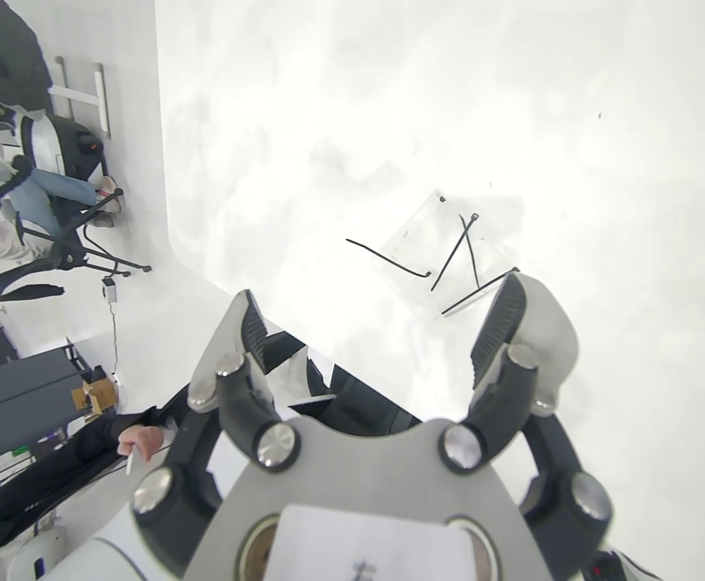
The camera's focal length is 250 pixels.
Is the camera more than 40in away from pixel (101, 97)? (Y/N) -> Y
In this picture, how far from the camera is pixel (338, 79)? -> 10.1in
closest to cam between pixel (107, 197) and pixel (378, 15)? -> pixel (378, 15)
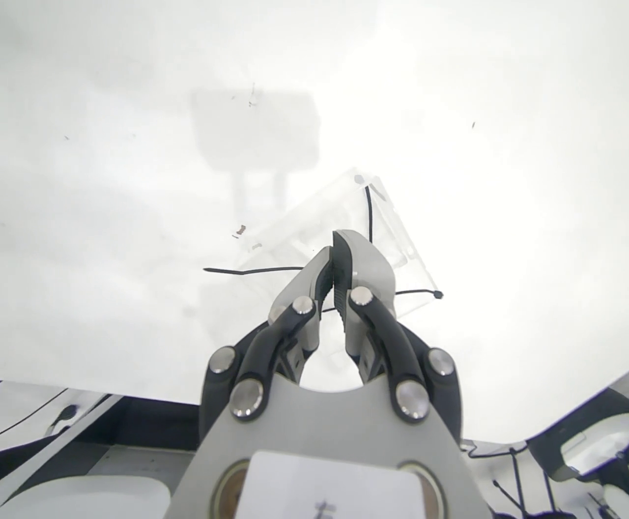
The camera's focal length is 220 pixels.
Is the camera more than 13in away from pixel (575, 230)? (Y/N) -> N
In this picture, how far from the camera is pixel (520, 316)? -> 8.7in
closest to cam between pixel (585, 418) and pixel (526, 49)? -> pixel (526, 49)
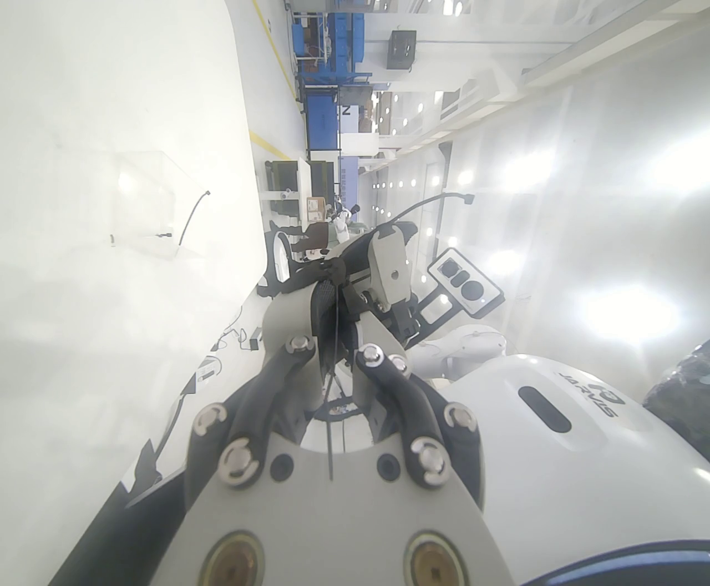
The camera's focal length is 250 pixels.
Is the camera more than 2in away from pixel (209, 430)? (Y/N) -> Y
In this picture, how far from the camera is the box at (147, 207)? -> 11.3in
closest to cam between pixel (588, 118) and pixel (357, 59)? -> pixel (588, 118)
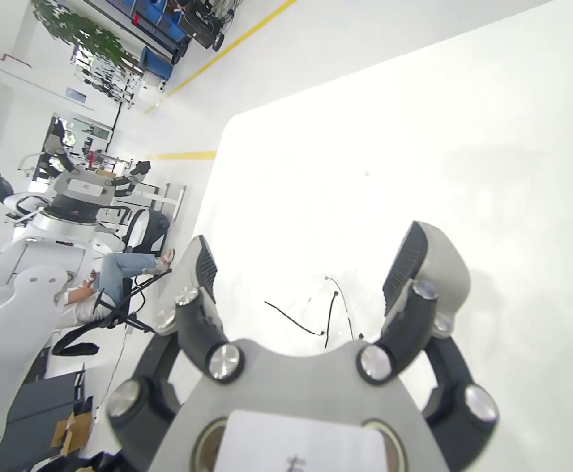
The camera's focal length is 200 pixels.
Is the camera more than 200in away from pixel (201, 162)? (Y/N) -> N
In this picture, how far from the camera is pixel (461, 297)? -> 2.9in
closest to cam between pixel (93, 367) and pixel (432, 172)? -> pixel (432, 172)
